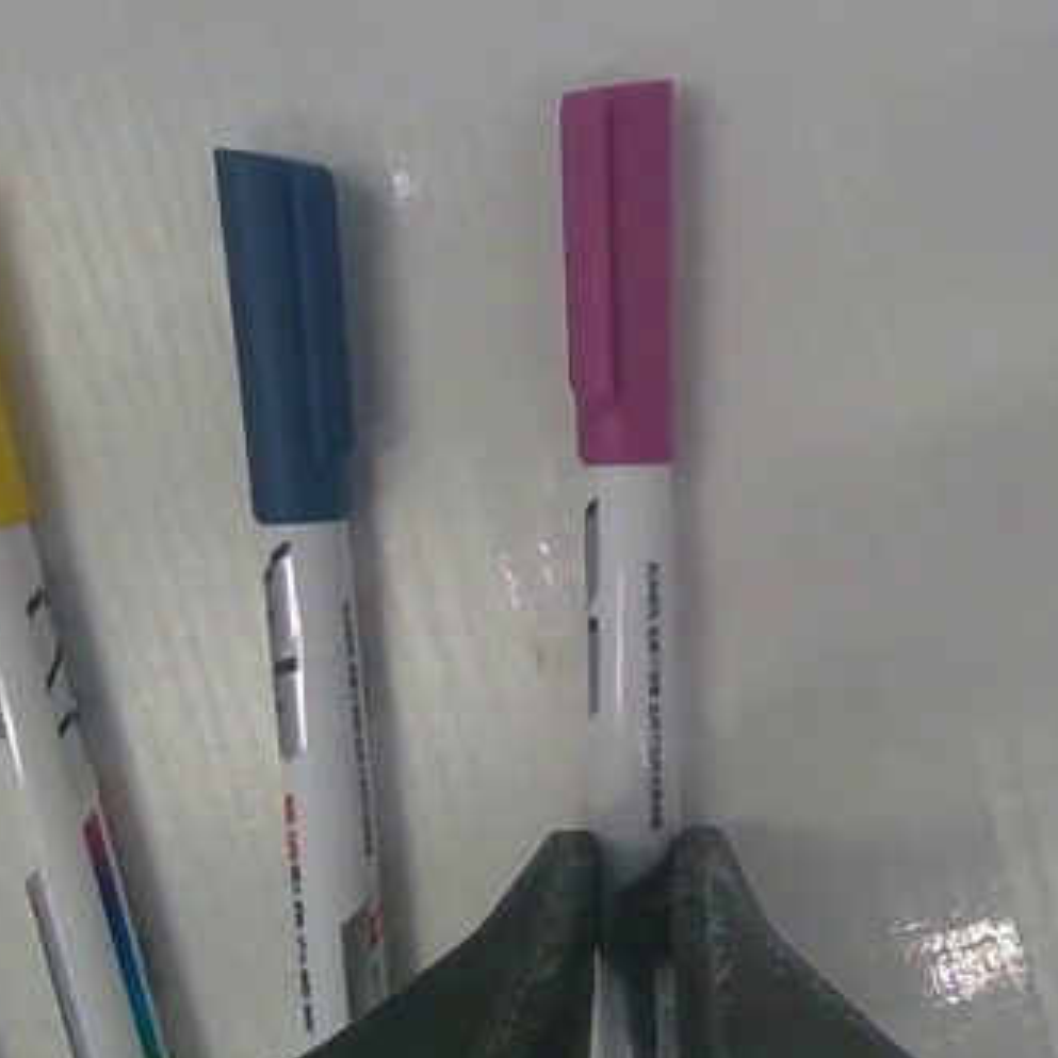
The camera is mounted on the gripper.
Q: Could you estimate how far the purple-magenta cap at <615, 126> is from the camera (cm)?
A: 12.9 cm
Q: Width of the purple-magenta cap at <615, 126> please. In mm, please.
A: 11 mm
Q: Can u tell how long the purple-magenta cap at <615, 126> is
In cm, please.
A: 3.9 cm
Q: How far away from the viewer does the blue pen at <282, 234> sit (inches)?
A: 5.3 in
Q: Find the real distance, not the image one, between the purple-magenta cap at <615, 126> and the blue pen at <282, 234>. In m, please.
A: 0.038 m
